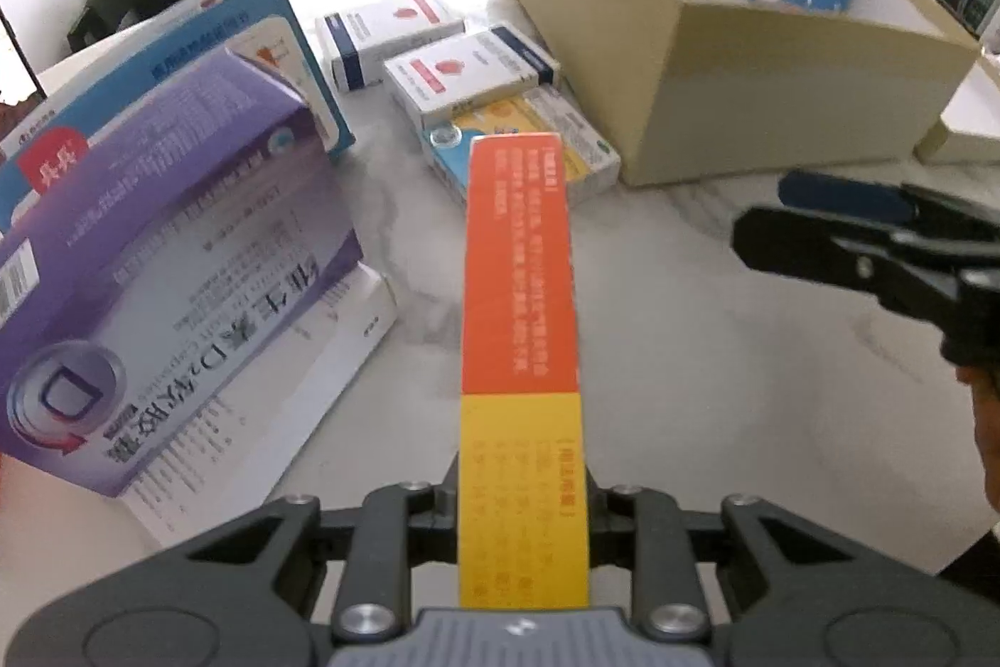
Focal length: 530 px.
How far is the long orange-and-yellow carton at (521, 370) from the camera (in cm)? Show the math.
Actual size ≈ 2.4 cm
Edge pixels: (461, 372), (578, 370)
Size in the image = √((578 - 461)² + (372 - 370)²) = 117 px
Depth = focal length × actual size / size in the image = 530 × 2.4 / 117 = 10.9 cm
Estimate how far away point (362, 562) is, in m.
0.075
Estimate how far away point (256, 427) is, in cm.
16.6
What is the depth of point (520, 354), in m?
0.108
